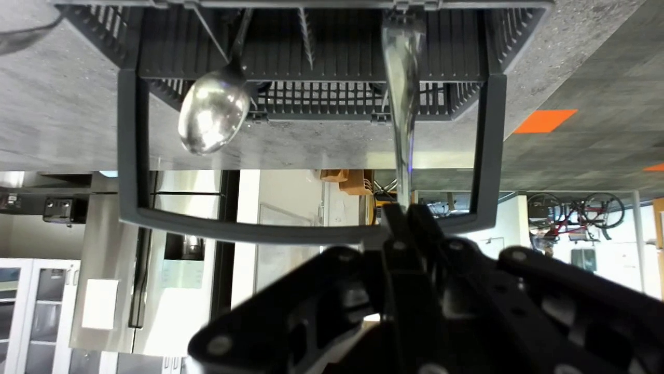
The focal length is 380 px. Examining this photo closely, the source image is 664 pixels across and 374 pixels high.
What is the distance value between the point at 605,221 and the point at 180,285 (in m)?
6.65

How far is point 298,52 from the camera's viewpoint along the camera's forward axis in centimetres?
23.3

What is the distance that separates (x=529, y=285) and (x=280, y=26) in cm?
20.0

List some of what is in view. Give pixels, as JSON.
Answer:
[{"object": "silver utensil", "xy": [402, 104]}]

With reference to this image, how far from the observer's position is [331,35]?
234 mm

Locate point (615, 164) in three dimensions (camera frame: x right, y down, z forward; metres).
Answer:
(3.568, -0.293, 4.849)

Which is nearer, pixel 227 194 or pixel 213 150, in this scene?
pixel 213 150

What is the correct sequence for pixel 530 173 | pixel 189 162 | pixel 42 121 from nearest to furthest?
pixel 42 121, pixel 189 162, pixel 530 173

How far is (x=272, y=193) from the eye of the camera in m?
2.91

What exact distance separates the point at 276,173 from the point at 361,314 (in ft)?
9.66

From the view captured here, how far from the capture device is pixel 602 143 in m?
4.00

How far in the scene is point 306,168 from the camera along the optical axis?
3.631 feet

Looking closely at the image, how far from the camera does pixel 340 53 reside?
9.18 inches

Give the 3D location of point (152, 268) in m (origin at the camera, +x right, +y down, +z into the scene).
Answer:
(-1.218, 0.539, 2.540)

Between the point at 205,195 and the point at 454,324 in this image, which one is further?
the point at 205,195

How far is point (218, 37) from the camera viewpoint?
21.2 centimetres

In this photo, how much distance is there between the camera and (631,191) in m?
6.58

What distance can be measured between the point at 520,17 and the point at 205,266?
8.427 feet
